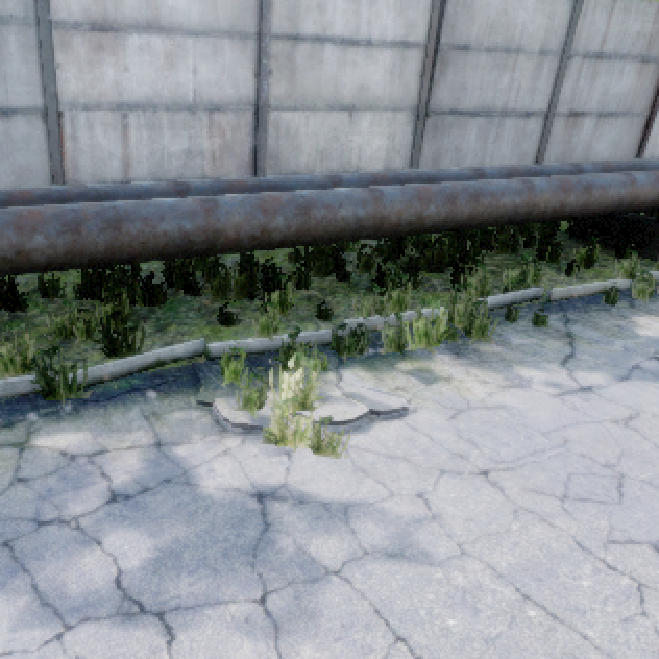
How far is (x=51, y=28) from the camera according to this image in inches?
306

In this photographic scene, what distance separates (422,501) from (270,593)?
1336 mm

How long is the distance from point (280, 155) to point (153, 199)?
401 centimetres

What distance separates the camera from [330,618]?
10.9 feet

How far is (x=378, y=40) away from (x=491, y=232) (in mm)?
3301

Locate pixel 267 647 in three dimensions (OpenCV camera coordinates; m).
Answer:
(-0.31, 1.55, 3.10)

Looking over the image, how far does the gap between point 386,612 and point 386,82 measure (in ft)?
29.4

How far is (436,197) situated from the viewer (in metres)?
8.05

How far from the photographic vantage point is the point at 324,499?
4.28 meters

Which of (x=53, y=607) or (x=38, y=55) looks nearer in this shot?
(x=53, y=607)

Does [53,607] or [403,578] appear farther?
[403,578]

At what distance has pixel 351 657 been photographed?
10.2ft

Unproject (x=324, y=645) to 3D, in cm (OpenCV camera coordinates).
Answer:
(-3, 155, 316)

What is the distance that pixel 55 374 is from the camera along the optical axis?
5.07m

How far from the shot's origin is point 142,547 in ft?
12.0

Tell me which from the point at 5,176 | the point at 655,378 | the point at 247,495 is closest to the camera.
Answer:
the point at 247,495

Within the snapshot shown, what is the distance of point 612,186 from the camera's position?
9.74m

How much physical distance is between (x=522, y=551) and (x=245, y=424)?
211 centimetres

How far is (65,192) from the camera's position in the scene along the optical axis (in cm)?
662

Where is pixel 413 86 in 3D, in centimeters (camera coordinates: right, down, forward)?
(124, -374, 1102)

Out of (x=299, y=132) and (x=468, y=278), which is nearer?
(x=468, y=278)

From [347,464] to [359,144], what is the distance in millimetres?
7189

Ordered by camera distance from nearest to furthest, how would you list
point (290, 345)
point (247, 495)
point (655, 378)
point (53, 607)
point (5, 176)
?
point (53, 607), point (247, 495), point (290, 345), point (655, 378), point (5, 176)
